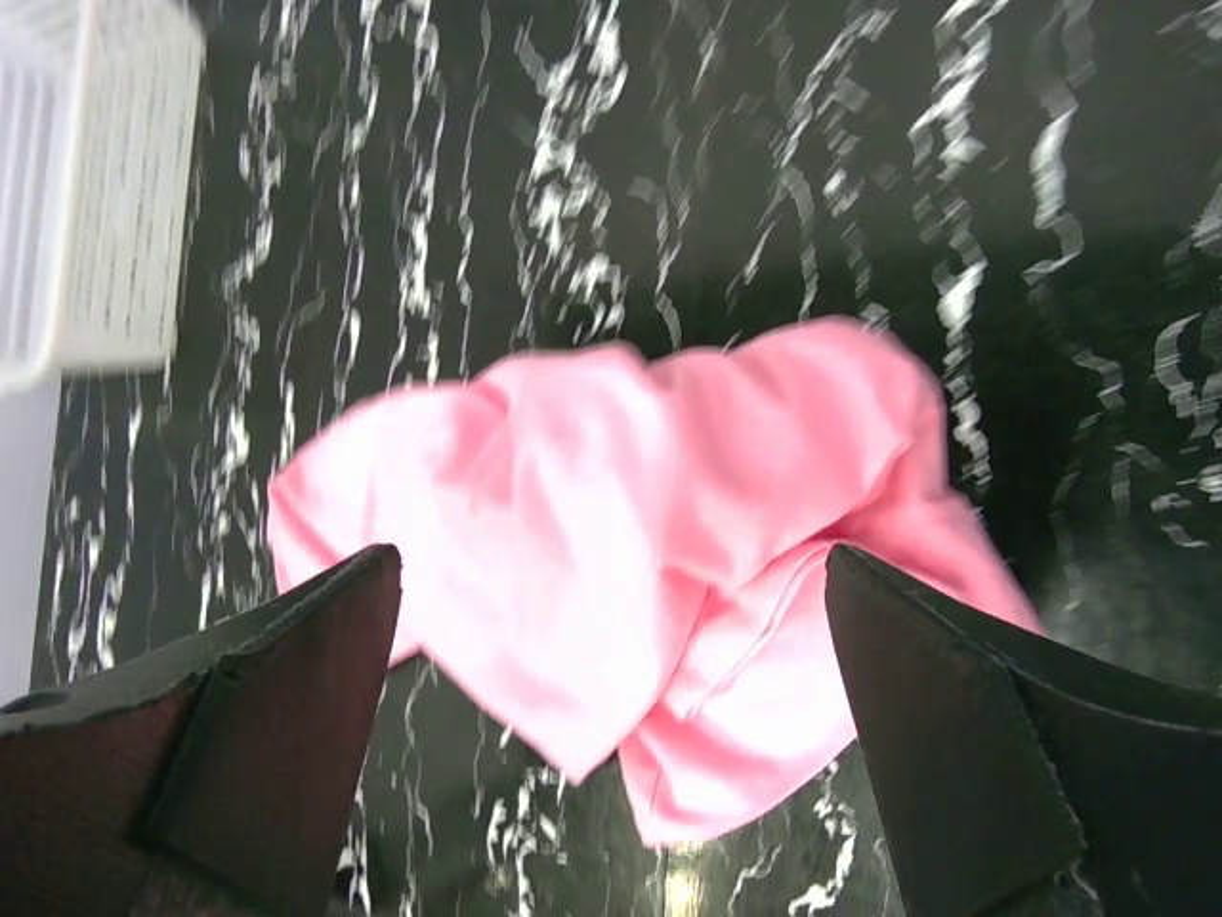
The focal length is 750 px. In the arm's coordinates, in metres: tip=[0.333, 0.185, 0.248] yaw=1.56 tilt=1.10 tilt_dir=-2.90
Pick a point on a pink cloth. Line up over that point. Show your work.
Pink cloth: at (613, 524)
Spot straight below the gripper: (836, 579)
Error right in the picture ≈ -0.079 m
Error up in the picture ≈ 0.024 m
Picture right, in the arm's axes = (cos(yaw), sin(yaw)) = (cos(1.56), sin(1.56)) = (0.011, 1.000)
Picture up, in the arm's axes = (-sin(yaw), cos(yaw)) = (-1.000, 0.011)
Move = error right × picture right + error up × picture up = -0.079 × (0.011, 1.000) + 0.024 × (-1.000, 0.011) = (-0.025, -0.079) m
Target = tip + move = (0.333, 0.185) + (-0.025, -0.079) = (0.308, 0.106) m
Length of the move = √((-0.025)² + (-0.079)²) = 0.083 m
Already lined up (within 0.02 m)? 0.083 ≥ 0.02, so no
